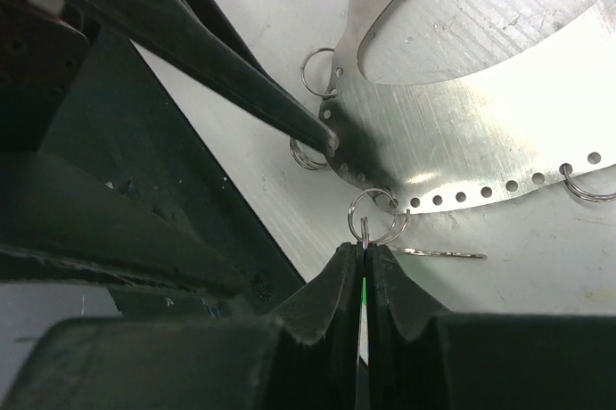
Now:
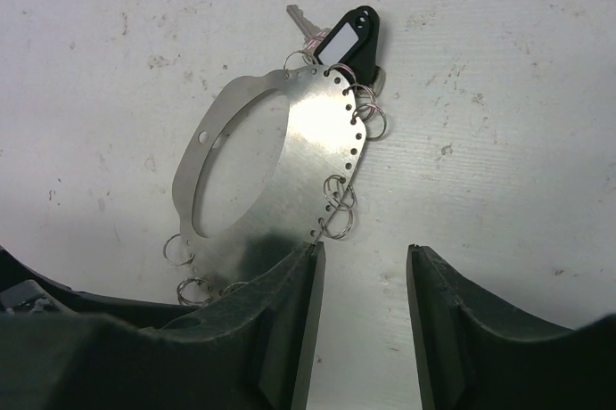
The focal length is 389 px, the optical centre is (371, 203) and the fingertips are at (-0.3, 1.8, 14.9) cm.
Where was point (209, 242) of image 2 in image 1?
[363, 85]
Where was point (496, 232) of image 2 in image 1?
out of view
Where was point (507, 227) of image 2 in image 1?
out of view
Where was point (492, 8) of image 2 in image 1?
out of view
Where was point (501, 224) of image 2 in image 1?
out of view
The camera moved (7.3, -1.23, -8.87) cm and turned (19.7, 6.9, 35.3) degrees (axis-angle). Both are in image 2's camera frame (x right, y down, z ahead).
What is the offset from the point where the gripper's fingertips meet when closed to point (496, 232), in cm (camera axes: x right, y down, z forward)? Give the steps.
Same point in image 1: out of view, so can't triangulate
Depth ≈ 21.2 cm
Right of the camera = (x - centre x) · depth / focal length = (496 - 371) · 21.2 / 389 = 6.8 cm
Down from the camera = (y - centre y) · depth / focal length = (232 - 203) · 21.2 / 389 = 1.6 cm
Offset = (right, down, depth) - fingertips = (6.8, 1.6, 21.2) - (-0.3, 1.8, 14.9) = (7.1, -0.2, 6.3) cm
If I closed now, would that point be between the fingertips? no
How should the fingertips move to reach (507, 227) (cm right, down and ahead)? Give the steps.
Same point in image 1: out of view, so can't triangulate
Depth ≈ 21.1 cm
Right of the camera = (x - centre x) · depth / focal length = (507 - 371) · 21.1 / 389 = 7.4 cm
Down from the camera = (y - centre y) · depth / focal length = (227 - 203) · 21.1 / 389 = 1.3 cm
Offset = (right, down, depth) - fingertips = (7.4, 1.3, 21.1) - (-0.3, 1.8, 14.9) = (7.7, -0.5, 6.2) cm
If I closed now, would that point be between the fingertips? no
